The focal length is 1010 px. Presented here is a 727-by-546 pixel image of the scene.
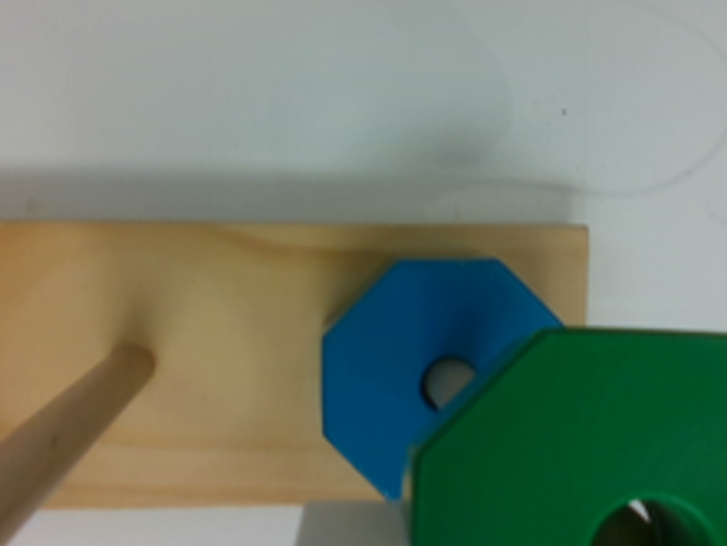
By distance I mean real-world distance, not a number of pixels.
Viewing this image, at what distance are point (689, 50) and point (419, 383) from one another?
13.9 cm

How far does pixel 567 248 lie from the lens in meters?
0.305

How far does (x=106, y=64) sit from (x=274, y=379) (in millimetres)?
109

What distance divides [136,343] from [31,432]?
11.0 centimetres

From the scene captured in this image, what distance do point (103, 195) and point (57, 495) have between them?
0.299 ft

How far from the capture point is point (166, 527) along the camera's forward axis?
0.326m

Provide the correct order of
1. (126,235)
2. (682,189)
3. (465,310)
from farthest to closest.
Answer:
(682,189) → (126,235) → (465,310)

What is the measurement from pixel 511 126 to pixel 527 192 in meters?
0.022

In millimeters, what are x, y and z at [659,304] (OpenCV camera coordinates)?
(96, 10, 325)

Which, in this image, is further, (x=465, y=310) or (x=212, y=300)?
(x=212, y=300)

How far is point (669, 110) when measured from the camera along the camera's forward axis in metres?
0.319

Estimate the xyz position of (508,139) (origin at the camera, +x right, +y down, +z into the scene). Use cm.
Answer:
(4.6, -4.2, 31.8)

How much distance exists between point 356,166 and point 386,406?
3.21 inches

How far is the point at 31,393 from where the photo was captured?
0.301 metres

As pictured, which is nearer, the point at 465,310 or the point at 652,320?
the point at 465,310

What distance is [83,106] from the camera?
31.2cm

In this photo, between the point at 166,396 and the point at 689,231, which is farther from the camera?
the point at 689,231

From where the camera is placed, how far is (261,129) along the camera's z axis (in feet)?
1.032

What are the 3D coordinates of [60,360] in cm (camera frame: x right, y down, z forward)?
(-8.9, 2.6, 30.0)

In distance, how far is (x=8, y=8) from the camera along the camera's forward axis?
1.012 feet

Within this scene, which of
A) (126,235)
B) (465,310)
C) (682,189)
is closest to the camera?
(465,310)

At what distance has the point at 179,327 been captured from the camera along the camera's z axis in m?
0.301

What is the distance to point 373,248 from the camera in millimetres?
301
